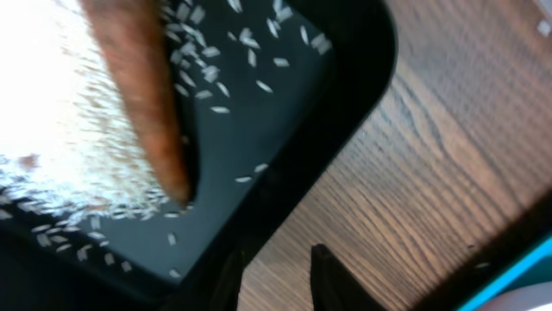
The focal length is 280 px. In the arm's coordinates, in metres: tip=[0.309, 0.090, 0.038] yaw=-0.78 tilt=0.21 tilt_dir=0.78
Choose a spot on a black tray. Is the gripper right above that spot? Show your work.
Black tray: pixel (238, 214)
Spot straight below the gripper: (275, 204)
Offset right in the image ≈ -0.018 m
Offset up in the image ≈ -0.006 m
Image right, in the arm's axes = (cos(yaw), sin(yaw)) = (cos(-0.78), sin(-0.78)) = (0.711, -0.703)
Image up, in the arm's axes = (-sin(yaw), cos(yaw)) = (0.703, 0.711)
Move = offset right * image right + offset up * image up = -0.018 * (0.711, -0.703) + (-0.006) * (0.703, 0.711) = (-0.017, 0.008) m
Goal = tip + move = (0.309, 0.090) + (-0.017, 0.008) = (0.292, 0.098) m
Distance to move = sqrt((-0.017)^2 + 0.008^2) = 0.019 m
Lined up (within 0.02 m)? 0.019 < 0.02, so yes
